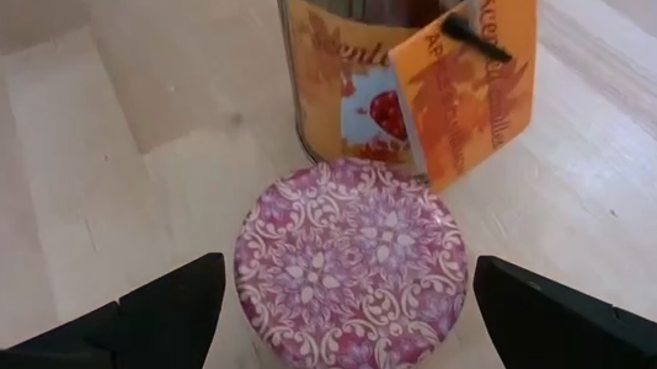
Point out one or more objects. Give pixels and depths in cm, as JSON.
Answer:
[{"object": "small pink patterned tin", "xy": [347, 266], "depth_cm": 10.7}]

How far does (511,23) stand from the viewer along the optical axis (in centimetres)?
9.3

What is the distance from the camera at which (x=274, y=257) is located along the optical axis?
0.355 feet

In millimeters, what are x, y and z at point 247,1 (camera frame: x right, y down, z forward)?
(-44, -99, 218)

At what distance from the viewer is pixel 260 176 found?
0.533ft

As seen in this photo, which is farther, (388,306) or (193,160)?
(193,160)

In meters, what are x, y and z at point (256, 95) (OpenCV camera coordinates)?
(-0.033, -0.041, 0.184)

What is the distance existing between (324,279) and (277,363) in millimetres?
43

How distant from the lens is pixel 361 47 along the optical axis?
0.331 feet

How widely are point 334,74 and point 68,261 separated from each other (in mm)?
122

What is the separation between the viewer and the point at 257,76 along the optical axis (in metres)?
0.190

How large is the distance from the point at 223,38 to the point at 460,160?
0.473 feet

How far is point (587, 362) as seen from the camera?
69 millimetres

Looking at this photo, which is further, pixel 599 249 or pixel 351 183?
pixel 599 249

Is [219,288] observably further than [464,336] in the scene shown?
No

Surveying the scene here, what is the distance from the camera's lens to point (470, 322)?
0.133m

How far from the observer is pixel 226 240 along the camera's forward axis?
0.149 metres

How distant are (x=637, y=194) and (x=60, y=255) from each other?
0.223 m
